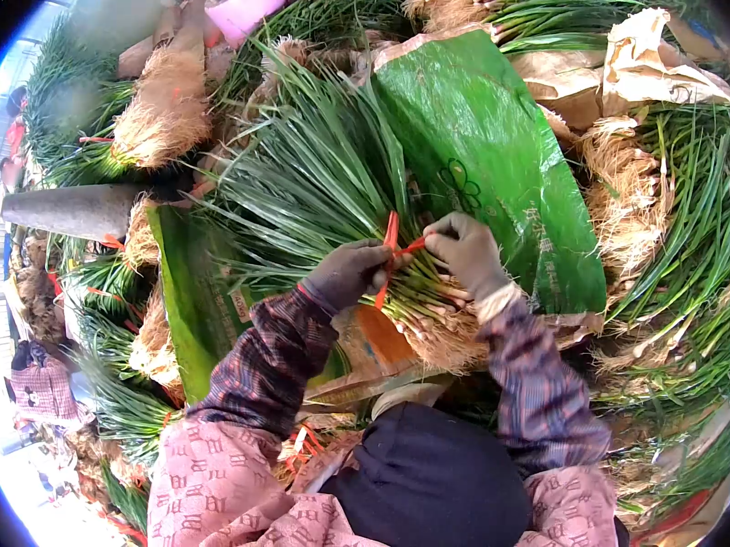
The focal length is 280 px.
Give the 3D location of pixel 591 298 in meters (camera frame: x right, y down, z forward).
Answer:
(0.359, 0.040, 0.338)

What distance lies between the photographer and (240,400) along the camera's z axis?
0.900 feet

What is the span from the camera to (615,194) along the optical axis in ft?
0.825

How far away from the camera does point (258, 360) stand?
295 mm

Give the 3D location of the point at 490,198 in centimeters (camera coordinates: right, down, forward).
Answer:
(18.7, -11.3, 38.0)

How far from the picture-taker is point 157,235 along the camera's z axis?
45.2 cm

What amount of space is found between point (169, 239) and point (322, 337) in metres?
0.496

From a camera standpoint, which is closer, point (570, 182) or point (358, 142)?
point (570, 182)

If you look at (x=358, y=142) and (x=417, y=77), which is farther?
(x=358, y=142)

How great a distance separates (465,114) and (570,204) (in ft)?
0.614

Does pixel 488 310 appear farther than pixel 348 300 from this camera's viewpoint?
No

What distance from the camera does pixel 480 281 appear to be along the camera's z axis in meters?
0.302

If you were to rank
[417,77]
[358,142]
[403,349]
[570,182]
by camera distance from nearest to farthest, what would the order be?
[570,182]
[417,77]
[358,142]
[403,349]

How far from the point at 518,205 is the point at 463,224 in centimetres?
11.2

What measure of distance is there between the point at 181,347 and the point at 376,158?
48.1 cm

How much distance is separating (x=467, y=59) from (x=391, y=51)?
0.137m

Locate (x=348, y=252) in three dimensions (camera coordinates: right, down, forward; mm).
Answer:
(-20, -25, 337)

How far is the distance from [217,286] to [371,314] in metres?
0.345

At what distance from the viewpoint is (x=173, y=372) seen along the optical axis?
448 mm

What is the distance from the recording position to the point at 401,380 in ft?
1.776

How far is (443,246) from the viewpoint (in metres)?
0.335

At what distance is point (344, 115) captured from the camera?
0.430 meters

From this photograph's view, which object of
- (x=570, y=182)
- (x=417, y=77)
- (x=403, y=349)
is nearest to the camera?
(x=570, y=182)
